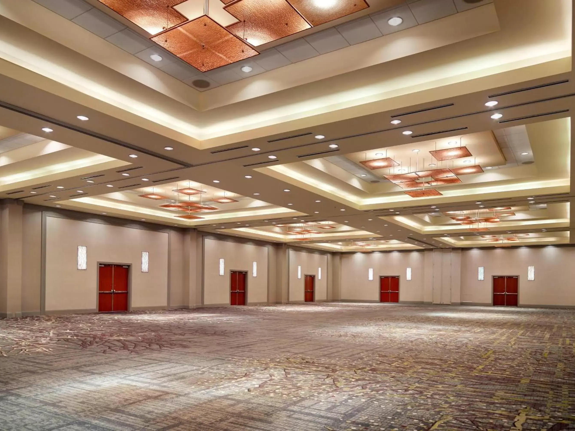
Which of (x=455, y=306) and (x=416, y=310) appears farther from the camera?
(x=455, y=306)

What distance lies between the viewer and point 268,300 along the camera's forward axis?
34.2 m

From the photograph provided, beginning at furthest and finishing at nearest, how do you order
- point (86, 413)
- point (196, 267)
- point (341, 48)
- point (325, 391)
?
point (196, 267), point (341, 48), point (325, 391), point (86, 413)

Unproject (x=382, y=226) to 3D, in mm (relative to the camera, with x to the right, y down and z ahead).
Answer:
(5272, 629, 25861)

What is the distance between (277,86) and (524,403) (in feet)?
22.8

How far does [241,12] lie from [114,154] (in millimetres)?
7826

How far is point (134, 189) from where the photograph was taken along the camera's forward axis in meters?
18.1

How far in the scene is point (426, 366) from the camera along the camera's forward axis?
28.8 feet

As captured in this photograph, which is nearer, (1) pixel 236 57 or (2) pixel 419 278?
(1) pixel 236 57

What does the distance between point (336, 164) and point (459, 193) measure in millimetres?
5758

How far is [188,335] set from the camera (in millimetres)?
13215

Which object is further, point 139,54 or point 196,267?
point 196,267

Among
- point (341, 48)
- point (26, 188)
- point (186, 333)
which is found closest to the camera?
point (341, 48)

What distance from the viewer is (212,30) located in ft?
20.4

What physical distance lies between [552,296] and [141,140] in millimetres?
33408

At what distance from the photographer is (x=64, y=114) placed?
9.54 metres

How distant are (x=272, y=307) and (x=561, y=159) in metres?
19.5

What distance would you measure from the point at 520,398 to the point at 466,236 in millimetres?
28183

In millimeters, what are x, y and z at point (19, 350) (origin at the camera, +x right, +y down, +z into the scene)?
(-5705, 2877, 10040)

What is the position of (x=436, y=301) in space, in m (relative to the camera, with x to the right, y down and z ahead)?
(11.95, 6.91, 37.29)

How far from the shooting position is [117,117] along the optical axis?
969cm

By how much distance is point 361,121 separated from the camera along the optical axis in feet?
31.4

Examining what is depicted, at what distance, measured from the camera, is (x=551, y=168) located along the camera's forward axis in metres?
15.0
